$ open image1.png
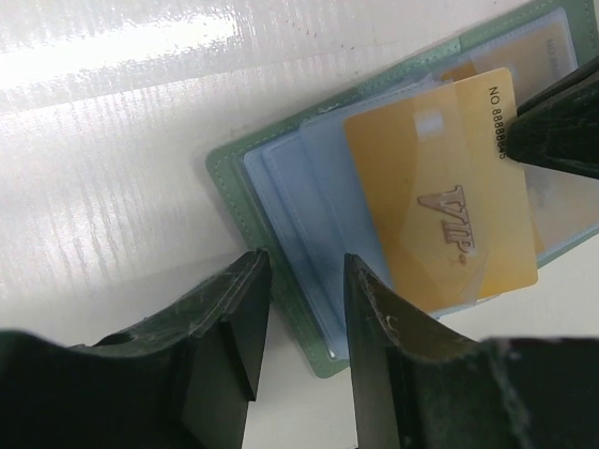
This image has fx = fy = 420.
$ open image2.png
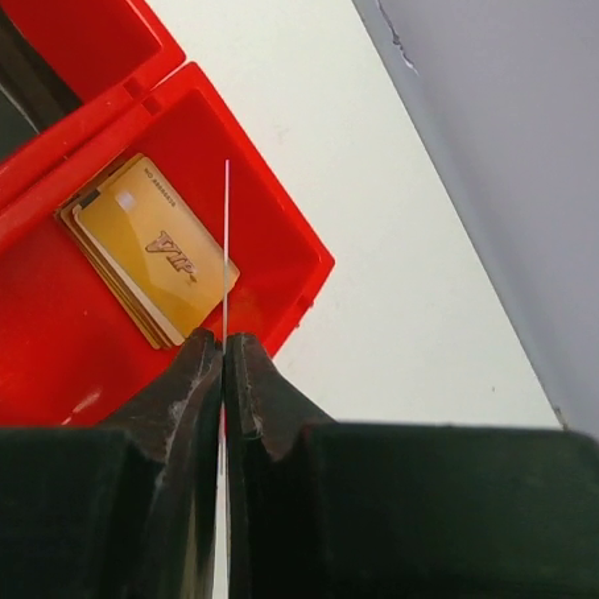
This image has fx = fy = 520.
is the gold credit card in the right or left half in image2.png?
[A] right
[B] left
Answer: B
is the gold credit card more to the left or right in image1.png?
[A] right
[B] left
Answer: A
